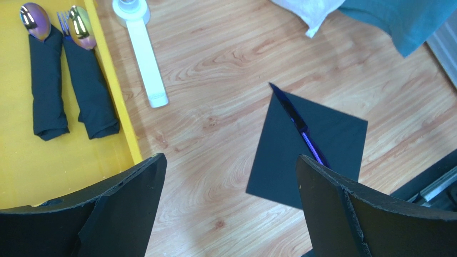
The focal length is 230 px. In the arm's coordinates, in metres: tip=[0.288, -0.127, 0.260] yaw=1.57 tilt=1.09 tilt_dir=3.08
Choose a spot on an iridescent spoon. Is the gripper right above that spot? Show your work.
Iridescent spoon: at (34, 15)
Where the gripper would land: (212, 173)
Error right in the image ≈ -0.295 m
Error up in the image ≈ 0.242 m
Image right, in the arm's axes = (cos(yaw), sin(yaw)) = (cos(1.57), sin(1.57)) = (0.001, 1.000)
Image up, in the arm's axes = (-sin(yaw), cos(yaw)) = (-1.000, 0.001)
Move = error right · image right + error up · image up = -0.295 · (0.001, 1.000) + 0.242 · (-1.000, 0.001) = (-0.242, -0.295) m
Goal = tip + move = (0.288, -0.127) + (-0.242, -0.295) = (0.046, -0.422) m
Distance to move = √((-0.242)² + (-0.295)²) = 0.382 m
Lined up (within 0.02 m)? 0.382 ≥ 0.02, so no
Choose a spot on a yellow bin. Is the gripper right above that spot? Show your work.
Yellow bin: at (51, 168)
Where the gripper would land: (212, 173)
Error right in the image ≈ -0.250 m
Error up in the image ≈ 0.002 m
Image right, in the arm's axes = (cos(yaw), sin(yaw)) = (cos(1.57), sin(1.57)) = (0.001, 1.000)
Image up, in the arm's axes = (-sin(yaw), cos(yaw)) = (-1.000, 0.001)
Move = error right · image right + error up · image up = -0.250 · (0.001, 1.000) + 0.002 · (-1.000, 0.001) = (-0.002, -0.250) m
Goal = tip + move = (0.288, -0.127) + (-0.002, -0.250) = (0.286, -0.377) m
Distance to move = √((-0.002)² + (-0.250)²) = 0.250 m
Lined up (within 0.02 m)? 0.250 ≥ 0.02, so no
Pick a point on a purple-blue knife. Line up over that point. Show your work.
Purple-blue knife: at (297, 120)
Where the gripper would land: (212, 173)
Error right in the image ≈ 0.154 m
Error up in the image ≈ 0.099 m
Image right, in the arm's axes = (cos(yaw), sin(yaw)) = (cos(1.57), sin(1.57)) = (0.001, 1.000)
Image up, in the arm's axes = (-sin(yaw), cos(yaw)) = (-1.000, 0.001)
Move = error right · image right + error up · image up = 0.154 · (0.001, 1.000) + 0.099 · (-1.000, 0.001) = (-0.099, 0.154) m
Goal = tip + move = (0.288, -0.127) + (-0.099, 0.154) = (0.189, 0.027) m
Distance to move = √((-0.099)² + 0.154²) = 0.183 m
Lined up before moving (within 0.02 m)? 0.183 ≥ 0.02, so no
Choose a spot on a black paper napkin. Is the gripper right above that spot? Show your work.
Black paper napkin: at (50, 117)
Where the gripper would land: (212, 173)
Error right in the image ≈ -0.244 m
Error up in the image ≈ 0.075 m
Image right, in the arm's axes = (cos(yaw), sin(yaw)) = (cos(1.57), sin(1.57)) = (0.001, 1.000)
Image up, in the arm's axes = (-sin(yaw), cos(yaw)) = (-1.000, 0.001)
Move = error right · image right + error up · image up = -0.244 · (0.001, 1.000) + 0.075 · (-1.000, 0.001) = (-0.075, -0.244) m
Goal = tip + move = (0.288, -0.127) + (-0.075, -0.244) = (0.213, -0.371) m
Distance to move = √((-0.075)² + (-0.244)²) = 0.255 m
Lined up (within 0.02 m)? 0.255 ≥ 0.02, so no
